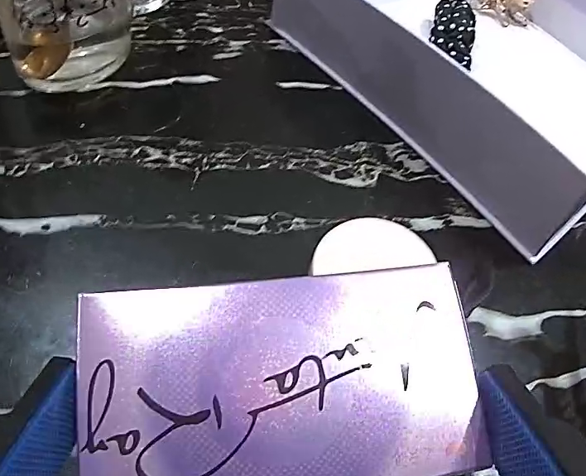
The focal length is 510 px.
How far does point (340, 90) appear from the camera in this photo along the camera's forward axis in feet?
0.926

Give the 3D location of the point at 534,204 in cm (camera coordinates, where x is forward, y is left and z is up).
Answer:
(21.3, -11.0, 1.4)

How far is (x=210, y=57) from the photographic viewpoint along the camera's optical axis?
0.942 feet

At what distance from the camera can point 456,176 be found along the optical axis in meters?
0.247

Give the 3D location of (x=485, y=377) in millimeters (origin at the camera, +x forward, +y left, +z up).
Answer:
(105, -43, -31)

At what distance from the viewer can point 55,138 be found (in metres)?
0.237

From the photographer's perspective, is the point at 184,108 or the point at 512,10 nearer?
the point at 184,108

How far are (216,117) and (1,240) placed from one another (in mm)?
125

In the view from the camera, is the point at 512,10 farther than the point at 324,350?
Yes

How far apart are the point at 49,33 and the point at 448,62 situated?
19.4 centimetres

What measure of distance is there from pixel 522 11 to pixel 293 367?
0.374 m

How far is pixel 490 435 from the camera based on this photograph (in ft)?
0.330

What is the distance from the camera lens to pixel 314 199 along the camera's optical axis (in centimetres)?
23.3

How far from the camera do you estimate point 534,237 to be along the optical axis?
0.221 metres

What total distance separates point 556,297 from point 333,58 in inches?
7.06

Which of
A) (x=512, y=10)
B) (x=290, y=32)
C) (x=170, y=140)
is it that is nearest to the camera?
(x=170, y=140)

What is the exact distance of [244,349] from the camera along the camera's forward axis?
0.106 m

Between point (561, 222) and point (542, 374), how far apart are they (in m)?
0.067

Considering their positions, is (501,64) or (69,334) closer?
(69,334)

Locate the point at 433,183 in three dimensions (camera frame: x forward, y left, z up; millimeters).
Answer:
(249, -71, 27)

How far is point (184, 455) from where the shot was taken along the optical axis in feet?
0.313

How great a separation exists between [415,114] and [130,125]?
0.147 meters

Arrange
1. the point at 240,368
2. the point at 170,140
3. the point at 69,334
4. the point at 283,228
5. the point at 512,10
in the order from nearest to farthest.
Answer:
the point at 240,368 → the point at 69,334 → the point at 283,228 → the point at 170,140 → the point at 512,10
